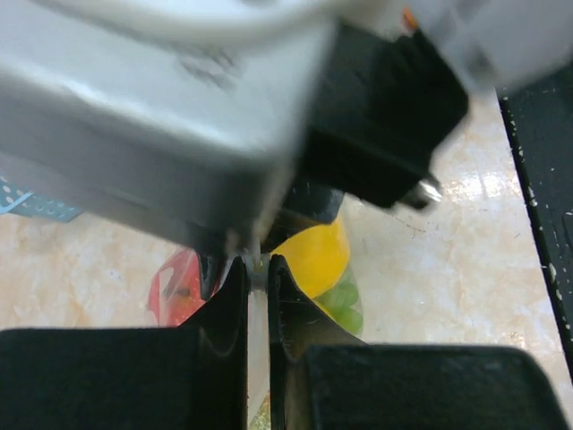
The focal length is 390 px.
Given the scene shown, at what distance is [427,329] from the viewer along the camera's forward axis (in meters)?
0.331

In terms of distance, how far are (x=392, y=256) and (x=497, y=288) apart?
3.39 inches

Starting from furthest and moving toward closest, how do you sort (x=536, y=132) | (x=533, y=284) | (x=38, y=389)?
(x=536, y=132) > (x=533, y=284) > (x=38, y=389)

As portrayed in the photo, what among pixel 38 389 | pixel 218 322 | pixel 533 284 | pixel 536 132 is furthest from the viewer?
pixel 536 132

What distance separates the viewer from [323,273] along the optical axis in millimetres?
239

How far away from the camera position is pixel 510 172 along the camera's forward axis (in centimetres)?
35.0

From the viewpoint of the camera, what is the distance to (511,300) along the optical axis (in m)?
0.324

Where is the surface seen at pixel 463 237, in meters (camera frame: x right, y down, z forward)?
(0.153, 0.020, 0.344)

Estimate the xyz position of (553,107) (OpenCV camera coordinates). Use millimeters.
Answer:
(235, -94, 353)

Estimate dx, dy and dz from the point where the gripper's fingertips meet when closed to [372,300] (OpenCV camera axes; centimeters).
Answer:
(8.5, 5.6, 19.9)

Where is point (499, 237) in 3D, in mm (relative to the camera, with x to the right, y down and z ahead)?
(180, 19, 338)

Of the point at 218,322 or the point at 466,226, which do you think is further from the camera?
the point at 466,226

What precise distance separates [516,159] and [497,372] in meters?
0.375

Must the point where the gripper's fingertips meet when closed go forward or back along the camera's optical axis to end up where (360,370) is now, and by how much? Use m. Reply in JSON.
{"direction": "back", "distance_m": 0.116}

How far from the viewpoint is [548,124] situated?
0.351 meters

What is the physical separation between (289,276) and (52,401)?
96mm

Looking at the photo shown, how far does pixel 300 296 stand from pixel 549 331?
298 millimetres

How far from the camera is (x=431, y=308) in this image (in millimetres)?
335

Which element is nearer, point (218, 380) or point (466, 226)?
point (218, 380)

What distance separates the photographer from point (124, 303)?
402 millimetres

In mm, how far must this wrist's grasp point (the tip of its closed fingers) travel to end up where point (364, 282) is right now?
223

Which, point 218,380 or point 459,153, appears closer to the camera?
point 218,380

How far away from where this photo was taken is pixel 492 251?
336 mm

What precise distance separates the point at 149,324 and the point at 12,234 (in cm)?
23.7

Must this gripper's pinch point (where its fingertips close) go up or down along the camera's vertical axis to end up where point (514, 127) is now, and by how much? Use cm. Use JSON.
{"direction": "up", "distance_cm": 9.8}

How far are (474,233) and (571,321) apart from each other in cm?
9.4

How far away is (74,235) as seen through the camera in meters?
0.441
